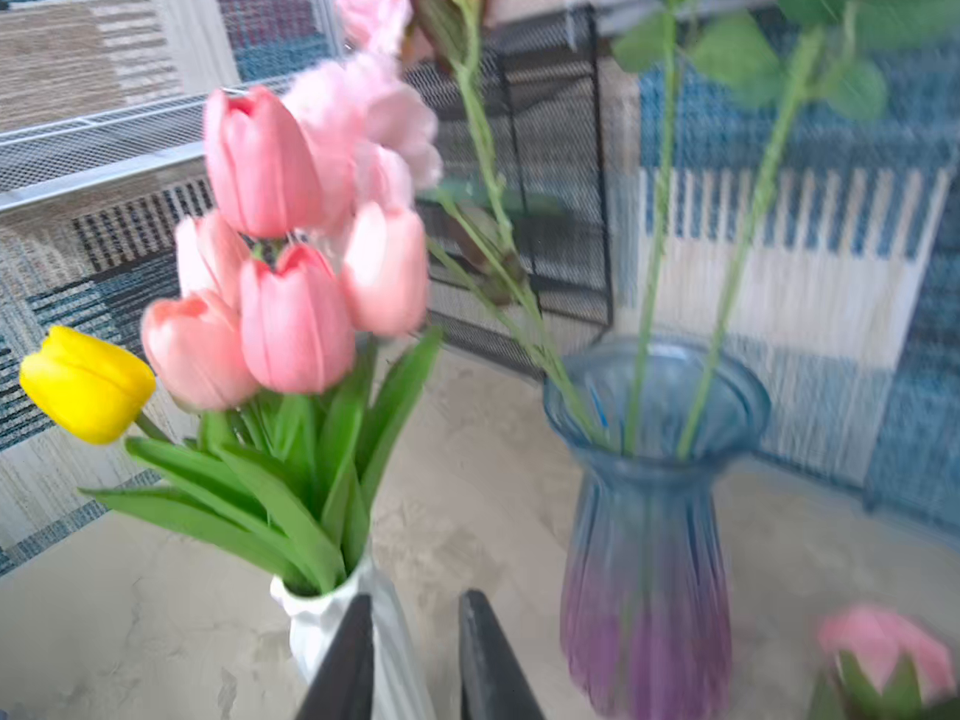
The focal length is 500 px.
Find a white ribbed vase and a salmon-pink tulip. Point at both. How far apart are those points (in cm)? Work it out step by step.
White ribbed vase: pixel (310, 633), depth ~ 24.5 cm
Salmon-pink tulip: pixel (300, 341), depth ~ 15.7 cm
Gap in the image plane ~ 13.5 cm
Depth gap = 24.5 - 15.7 = 8.8 cm
Straight-line distance = sqrt(gap in the image plane**2 + depth gap**2) = sqrt(13.5**2 + 8.8**2) = 16.1 cm
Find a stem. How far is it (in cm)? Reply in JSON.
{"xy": [811, 40], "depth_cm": 23.0}
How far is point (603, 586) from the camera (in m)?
0.29
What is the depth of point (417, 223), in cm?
18.0
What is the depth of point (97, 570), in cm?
53.9
